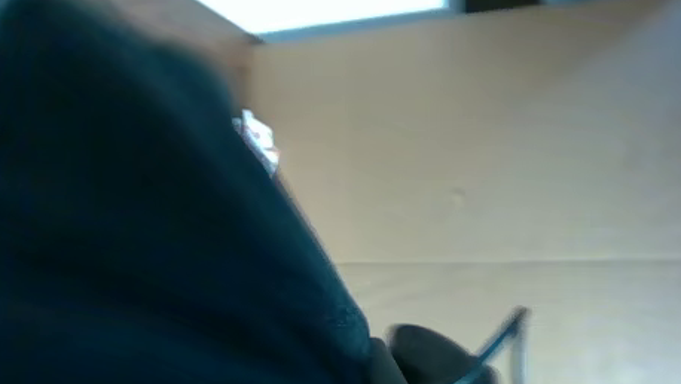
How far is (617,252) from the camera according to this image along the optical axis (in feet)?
2.497

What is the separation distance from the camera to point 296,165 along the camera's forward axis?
87.8cm

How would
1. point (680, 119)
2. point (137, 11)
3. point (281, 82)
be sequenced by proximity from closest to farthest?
point (137, 11) → point (680, 119) → point (281, 82)

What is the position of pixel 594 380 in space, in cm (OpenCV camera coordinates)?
(40.4, 30.0, 77.6)

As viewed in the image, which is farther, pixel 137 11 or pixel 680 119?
pixel 680 119

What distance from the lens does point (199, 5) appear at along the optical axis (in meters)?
0.715

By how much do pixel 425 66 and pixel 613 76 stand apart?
287mm

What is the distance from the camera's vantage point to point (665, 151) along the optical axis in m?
0.740

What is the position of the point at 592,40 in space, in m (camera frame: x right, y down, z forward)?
(0.392, -0.235, 0.759)

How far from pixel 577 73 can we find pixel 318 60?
425 millimetres

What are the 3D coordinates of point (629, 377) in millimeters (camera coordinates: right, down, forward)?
(453, 291, 764)

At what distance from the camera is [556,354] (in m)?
0.788

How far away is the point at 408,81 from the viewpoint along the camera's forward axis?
0.827 m

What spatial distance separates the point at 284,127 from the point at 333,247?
236mm

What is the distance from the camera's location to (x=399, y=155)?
834 millimetres

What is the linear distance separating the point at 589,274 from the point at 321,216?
1.467 feet

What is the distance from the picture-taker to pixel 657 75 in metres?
0.739

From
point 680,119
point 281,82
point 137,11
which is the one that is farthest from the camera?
point 281,82

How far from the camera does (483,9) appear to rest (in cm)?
79.5

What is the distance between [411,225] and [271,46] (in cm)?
40.9

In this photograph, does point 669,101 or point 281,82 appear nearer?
point 669,101

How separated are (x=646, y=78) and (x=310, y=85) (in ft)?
1.753
